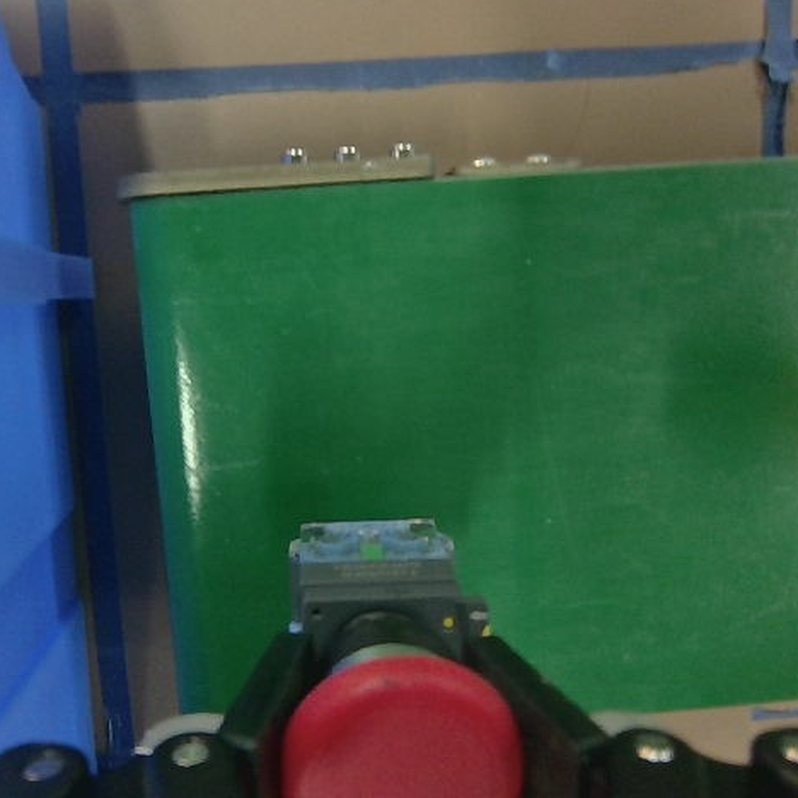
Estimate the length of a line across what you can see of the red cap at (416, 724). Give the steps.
Real size ≈ 3.5 cm
Edge pixels: (289, 724), (517, 724)
Apparent size = 517 - 289 = 228 px
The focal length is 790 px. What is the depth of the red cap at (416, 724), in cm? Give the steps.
Distance = focal length * real size / apparent size = 790 * 3.5 / 228 = 12.1 cm
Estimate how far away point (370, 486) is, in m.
0.21
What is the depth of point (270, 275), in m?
0.20
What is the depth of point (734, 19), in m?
0.27
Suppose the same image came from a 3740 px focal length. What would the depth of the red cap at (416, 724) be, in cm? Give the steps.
Distance = focal length * real size / apparent size = 3740 * 3.5 / 228 = 57.4 cm
